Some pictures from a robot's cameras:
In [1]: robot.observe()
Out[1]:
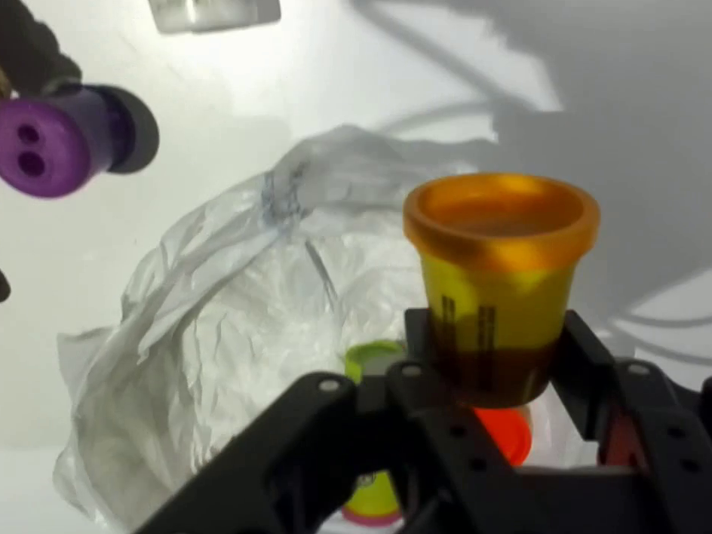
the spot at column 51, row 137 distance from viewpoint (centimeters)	25.1
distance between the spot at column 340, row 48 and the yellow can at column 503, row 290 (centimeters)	19.8
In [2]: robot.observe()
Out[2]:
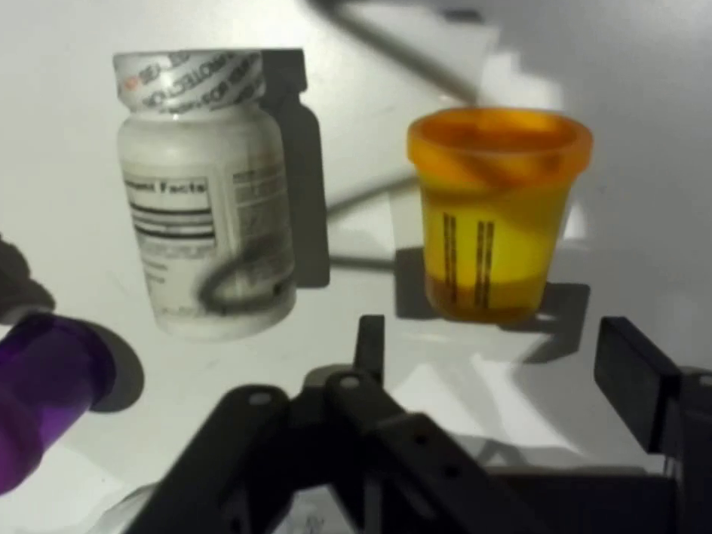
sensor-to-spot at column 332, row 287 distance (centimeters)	20.8
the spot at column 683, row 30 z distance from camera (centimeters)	15.6
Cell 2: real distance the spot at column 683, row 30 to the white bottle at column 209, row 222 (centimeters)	14.7
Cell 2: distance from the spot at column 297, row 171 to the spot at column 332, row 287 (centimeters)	4.5
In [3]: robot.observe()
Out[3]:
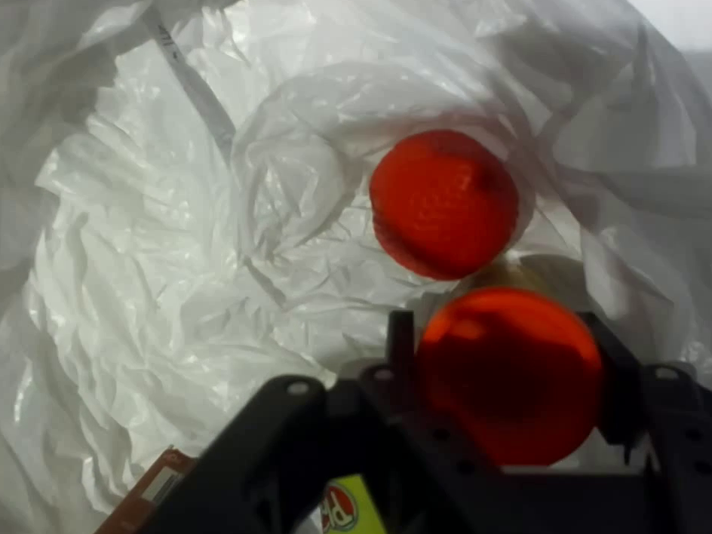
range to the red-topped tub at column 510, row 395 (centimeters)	14.9
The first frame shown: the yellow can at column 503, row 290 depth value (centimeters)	13.0
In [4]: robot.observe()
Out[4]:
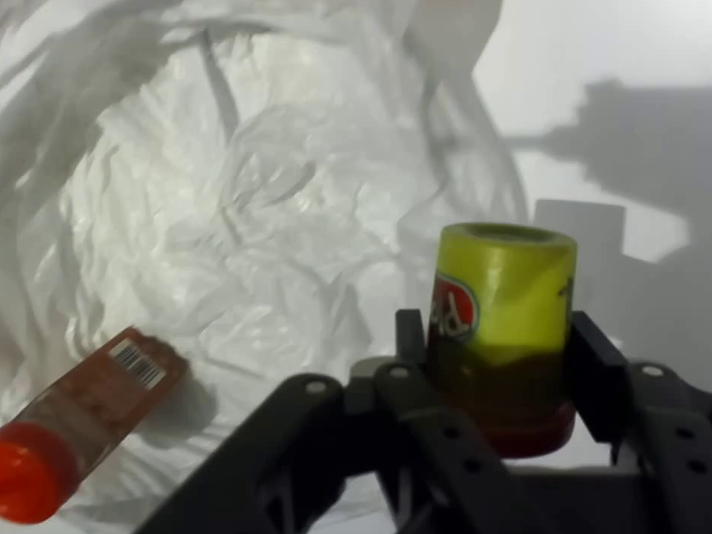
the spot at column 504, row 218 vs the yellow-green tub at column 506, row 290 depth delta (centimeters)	12.1
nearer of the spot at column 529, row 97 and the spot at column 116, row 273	spot at column 529, row 97
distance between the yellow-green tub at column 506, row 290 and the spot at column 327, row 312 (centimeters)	17.5
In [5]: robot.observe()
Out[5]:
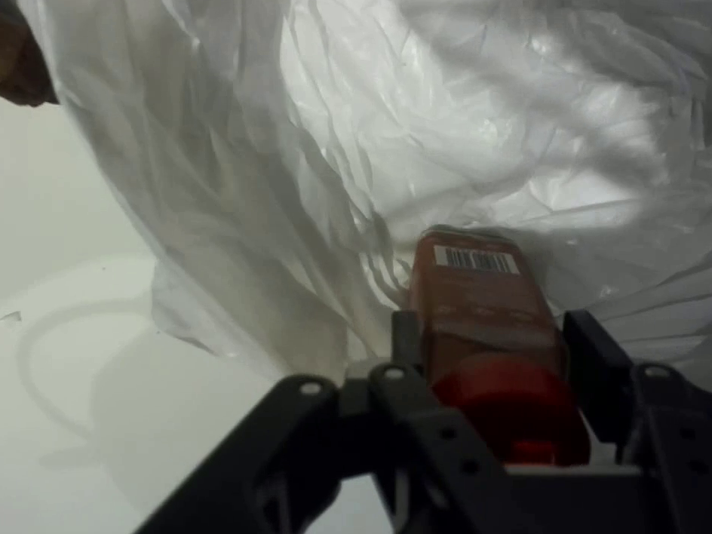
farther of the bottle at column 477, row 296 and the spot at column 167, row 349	spot at column 167, row 349
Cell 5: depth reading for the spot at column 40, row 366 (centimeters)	31.6
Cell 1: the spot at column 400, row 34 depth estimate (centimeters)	28.0
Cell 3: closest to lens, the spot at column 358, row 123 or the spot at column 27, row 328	spot at column 358, row 123
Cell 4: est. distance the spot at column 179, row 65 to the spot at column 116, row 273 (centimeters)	12.2
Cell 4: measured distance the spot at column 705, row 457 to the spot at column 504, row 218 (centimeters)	18.0
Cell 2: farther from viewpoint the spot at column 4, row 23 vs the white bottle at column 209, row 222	spot at column 4, row 23
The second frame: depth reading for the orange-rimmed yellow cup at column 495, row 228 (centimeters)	14.3
